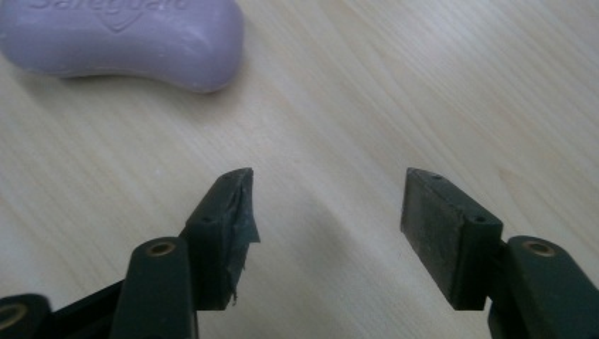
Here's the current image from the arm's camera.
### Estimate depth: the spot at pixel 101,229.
137 millimeters

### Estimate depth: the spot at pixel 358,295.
149 millimeters

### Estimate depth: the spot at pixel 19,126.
141 millimeters

